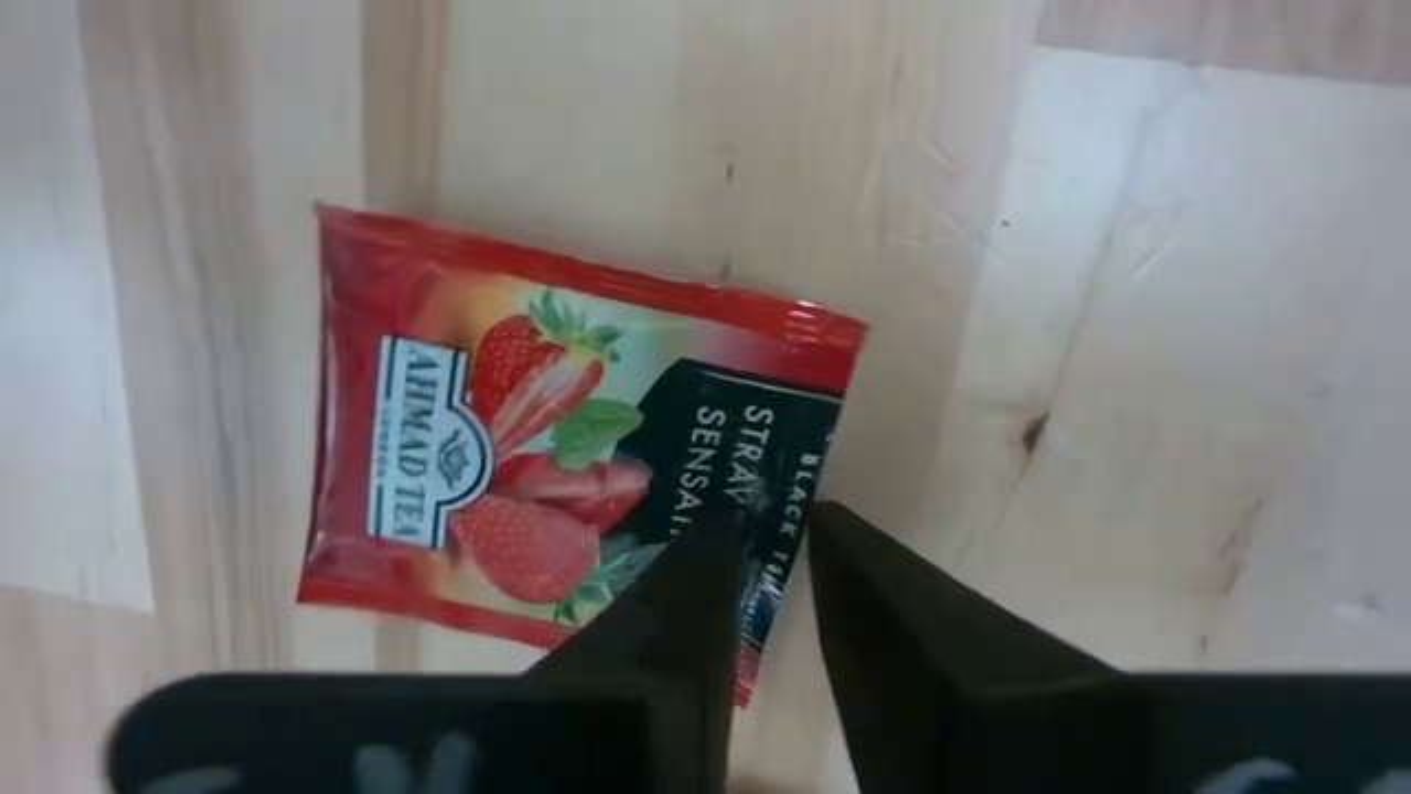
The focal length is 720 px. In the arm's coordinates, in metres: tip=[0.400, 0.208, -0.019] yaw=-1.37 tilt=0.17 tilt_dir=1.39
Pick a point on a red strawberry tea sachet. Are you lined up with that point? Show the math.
Red strawberry tea sachet: pixel (552, 477)
Where the gripper would land: (777, 524)
Offset right in the picture ≈ -0.027 m
Offset up in the picture ≈ 0.015 m
Picture right, in the arm's axes = (cos(yaw), sin(yaw)) = (cos(-1.37), sin(-1.37)) = (0.199, -0.980)
Picture up, in the arm's axes = (-sin(yaw), cos(yaw)) = (0.980, 0.199)
Move = offset right × picture right + offset up × picture up = -0.027 × (0.199, -0.980) + 0.015 × (0.980, 0.199) = (0.009, 0.029) m
New position = tip + move = (0.400, 0.208) + (0.009, 0.029) = (0.409, 0.237) m
Distance to move = √(0.009² + 0.029²) = 0.030 m
Lined up (within 0.02 m)? 0.030 ≥ 0.02, so no
